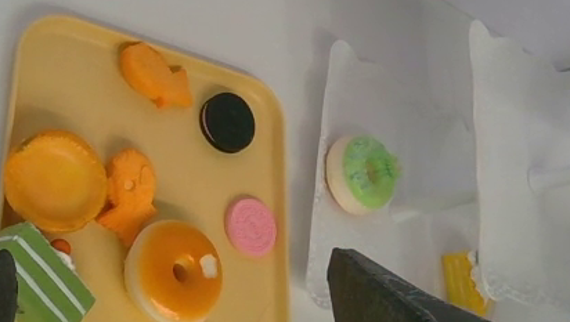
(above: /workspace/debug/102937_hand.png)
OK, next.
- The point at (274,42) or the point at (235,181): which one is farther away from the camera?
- The point at (274,42).
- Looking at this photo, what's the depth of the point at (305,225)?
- 49.8 cm.
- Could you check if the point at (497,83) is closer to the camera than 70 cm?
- Yes.
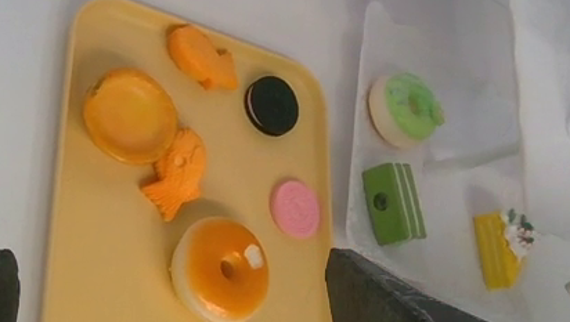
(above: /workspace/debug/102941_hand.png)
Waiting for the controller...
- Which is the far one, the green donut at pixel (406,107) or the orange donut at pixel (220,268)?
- The green donut.
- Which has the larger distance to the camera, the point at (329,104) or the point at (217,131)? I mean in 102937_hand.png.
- The point at (329,104).
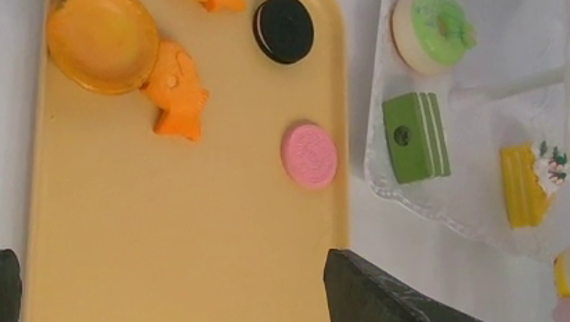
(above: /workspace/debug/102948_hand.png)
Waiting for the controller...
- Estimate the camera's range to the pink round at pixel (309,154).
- 41.8 cm.
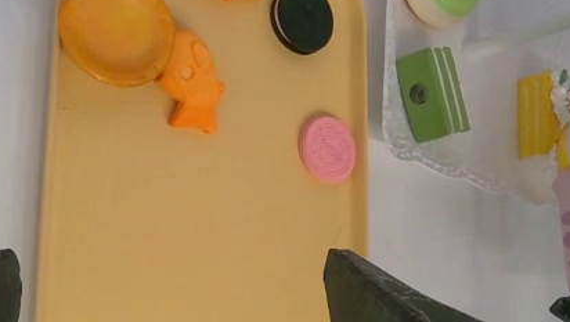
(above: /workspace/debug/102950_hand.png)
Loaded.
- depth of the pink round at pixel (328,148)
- 41.0 cm.
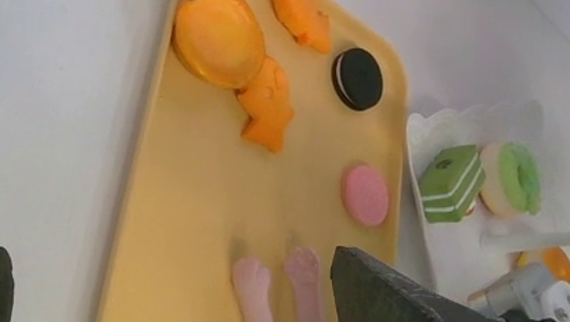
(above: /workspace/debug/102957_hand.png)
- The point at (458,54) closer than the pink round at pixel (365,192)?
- No.
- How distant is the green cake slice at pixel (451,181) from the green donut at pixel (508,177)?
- 9.1 cm.
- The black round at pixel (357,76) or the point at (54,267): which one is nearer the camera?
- The point at (54,267).
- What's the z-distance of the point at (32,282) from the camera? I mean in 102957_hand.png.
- 26.7 cm.
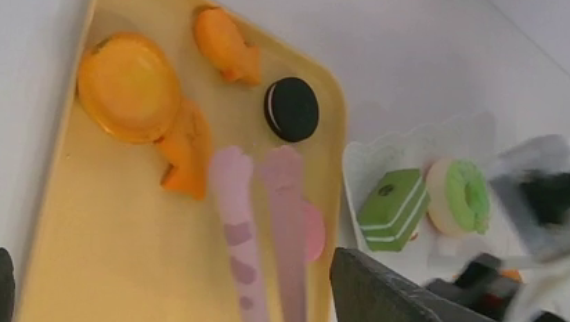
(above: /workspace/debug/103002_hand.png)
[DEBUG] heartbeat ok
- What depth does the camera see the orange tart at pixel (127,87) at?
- 32.7 cm.
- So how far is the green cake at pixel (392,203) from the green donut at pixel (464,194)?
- 9.9 cm.
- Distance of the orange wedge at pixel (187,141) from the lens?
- 35.7 cm.
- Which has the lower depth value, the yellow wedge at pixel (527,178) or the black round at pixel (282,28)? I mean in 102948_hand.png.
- The black round.
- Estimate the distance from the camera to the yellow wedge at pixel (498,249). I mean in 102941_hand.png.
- 59.2 cm.
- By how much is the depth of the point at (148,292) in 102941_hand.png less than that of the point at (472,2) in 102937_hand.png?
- 39.6 cm.
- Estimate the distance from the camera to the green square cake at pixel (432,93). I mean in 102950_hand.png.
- 45.5 cm.
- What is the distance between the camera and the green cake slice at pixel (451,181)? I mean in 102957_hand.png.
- 49.0 cm.
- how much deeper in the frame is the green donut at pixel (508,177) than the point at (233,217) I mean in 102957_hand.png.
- 19.1 cm.
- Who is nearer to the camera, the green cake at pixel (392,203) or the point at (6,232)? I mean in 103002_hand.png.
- The point at (6,232).
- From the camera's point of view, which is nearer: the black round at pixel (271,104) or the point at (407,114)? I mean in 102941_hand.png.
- The black round at pixel (271,104).
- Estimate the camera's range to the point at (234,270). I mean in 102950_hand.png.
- 35.5 cm.
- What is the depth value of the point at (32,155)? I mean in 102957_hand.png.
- 28.1 cm.
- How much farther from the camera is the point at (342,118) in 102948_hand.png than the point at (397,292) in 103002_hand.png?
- 33.1 cm.
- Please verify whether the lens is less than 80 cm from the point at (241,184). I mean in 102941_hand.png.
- Yes.
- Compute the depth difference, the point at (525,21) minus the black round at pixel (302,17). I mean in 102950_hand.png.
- 18.9 cm.
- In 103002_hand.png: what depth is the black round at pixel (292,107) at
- 43.5 cm.
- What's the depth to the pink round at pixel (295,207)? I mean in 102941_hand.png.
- 46.0 cm.
